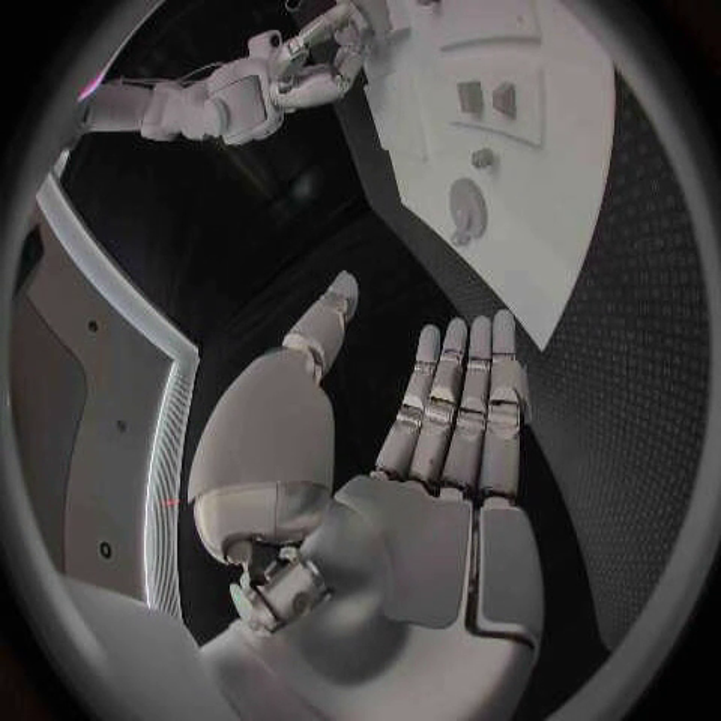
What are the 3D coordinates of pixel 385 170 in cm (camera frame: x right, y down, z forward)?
(5.3, -35.9, 40.0)

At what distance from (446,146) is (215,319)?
2.106 metres

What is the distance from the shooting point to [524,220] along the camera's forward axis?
5.37 inches

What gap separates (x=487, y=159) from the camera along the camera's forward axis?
126mm

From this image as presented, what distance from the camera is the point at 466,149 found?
0.516ft

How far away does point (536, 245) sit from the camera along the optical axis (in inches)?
5.37

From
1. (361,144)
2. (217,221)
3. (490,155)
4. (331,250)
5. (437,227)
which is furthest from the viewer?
(331,250)

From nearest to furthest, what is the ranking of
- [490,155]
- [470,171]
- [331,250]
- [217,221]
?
[490,155] < [470,171] < [217,221] < [331,250]

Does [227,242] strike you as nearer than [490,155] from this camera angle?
No

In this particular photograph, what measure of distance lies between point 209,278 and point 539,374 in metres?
1.919

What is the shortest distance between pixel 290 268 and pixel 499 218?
170.6cm

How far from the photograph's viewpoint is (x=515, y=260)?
6.88 inches

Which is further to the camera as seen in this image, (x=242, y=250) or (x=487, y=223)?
(x=242, y=250)

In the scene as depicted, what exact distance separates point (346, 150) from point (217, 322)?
65.01 inches

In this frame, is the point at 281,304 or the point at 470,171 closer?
the point at 470,171

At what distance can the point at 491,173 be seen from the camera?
14.5cm

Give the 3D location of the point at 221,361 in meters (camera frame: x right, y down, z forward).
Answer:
(-1.262, -0.003, 1.578)

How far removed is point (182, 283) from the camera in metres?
1.216

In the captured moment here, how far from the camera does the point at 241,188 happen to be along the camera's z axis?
957mm

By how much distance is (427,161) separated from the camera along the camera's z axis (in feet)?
0.780

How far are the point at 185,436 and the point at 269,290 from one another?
4.448 feet

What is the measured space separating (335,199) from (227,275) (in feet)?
3.199

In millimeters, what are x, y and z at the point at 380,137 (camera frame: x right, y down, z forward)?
(35, -346, 304)
